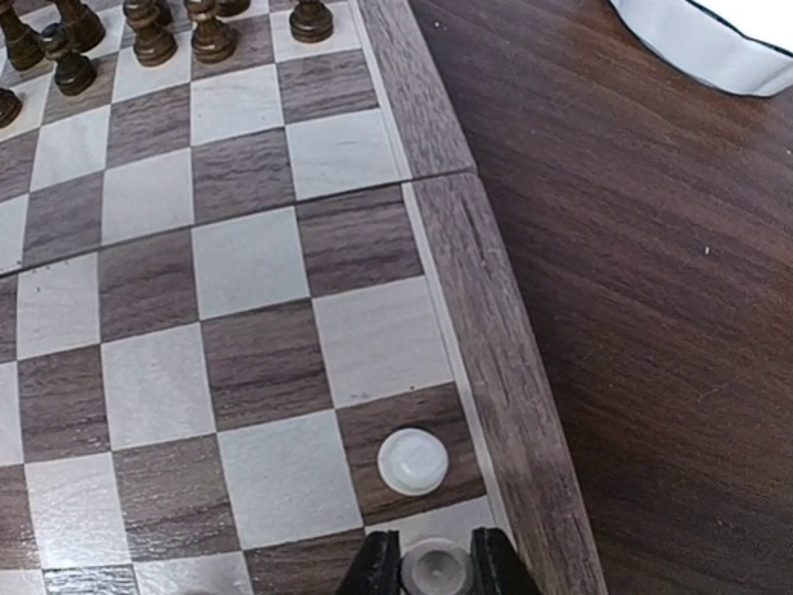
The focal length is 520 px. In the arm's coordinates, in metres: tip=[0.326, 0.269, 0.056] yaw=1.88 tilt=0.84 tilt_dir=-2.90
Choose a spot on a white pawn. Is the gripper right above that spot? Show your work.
White pawn: at (413, 461)
Spot straight below the gripper: (435, 553)
Offset right in the image ~ -0.003 m
Offset up in the image ~ 0.020 m
Image right, in the arm's axes = (cos(yaw), sin(yaw)) = (cos(1.88), sin(1.88)) = (-0.304, 0.953)
Image up, in the arm's axes = (-sin(yaw), cos(yaw)) = (-0.953, -0.304)
Move = offset right * image right + offset up * image up = -0.003 * (-0.304, 0.953) + 0.020 * (-0.953, -0.304) = (-0.018, -0.009) m
New position = tip + move = (0.326, 0.269) + (-0.018, -0.009) = (0.308, 0.260) m
Length of the move = sqrt((-0.018)**2 + (-0.009)**2) = 0.02012 m
Lined up (within 0.02 m)? 0.02012 >= 0.02, so no
